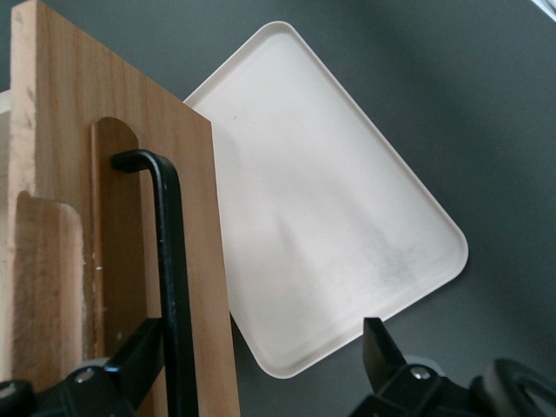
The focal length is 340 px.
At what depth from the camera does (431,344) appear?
1.115 feet

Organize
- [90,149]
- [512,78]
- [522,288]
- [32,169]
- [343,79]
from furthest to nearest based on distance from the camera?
[343,79] > [512,78] > [522,288] > [90,149] > [32,169]

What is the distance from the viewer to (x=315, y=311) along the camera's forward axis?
1.261ft

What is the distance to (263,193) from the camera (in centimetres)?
42.5

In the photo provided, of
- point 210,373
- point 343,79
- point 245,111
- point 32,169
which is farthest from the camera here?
point 245,111

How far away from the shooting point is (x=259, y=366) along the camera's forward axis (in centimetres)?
39.3

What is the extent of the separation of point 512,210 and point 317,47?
29.0 centimetres

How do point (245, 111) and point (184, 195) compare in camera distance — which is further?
point (245, 111)

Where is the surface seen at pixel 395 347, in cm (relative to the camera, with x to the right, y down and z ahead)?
(3.8, 4.6, 11.0)

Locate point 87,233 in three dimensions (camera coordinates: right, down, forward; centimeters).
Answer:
(-8.6, 1.1, 14.7)

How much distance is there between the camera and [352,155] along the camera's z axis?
0.39m

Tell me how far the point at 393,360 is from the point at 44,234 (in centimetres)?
14.1

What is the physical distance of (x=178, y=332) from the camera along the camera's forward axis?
0.454 feet

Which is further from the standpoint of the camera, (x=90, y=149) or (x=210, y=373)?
(x=210, y=373)

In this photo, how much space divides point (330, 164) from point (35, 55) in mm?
302

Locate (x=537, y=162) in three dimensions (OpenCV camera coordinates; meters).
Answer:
(0.248, -0.046, 0.323)

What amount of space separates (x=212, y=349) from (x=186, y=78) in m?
0.41

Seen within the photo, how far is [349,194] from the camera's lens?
385 millimetres

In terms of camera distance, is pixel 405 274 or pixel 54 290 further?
pixel 405 274

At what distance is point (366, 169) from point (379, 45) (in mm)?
149

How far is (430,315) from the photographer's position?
343 millimetres

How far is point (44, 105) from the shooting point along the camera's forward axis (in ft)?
0.47

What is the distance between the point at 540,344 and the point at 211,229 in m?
0.32
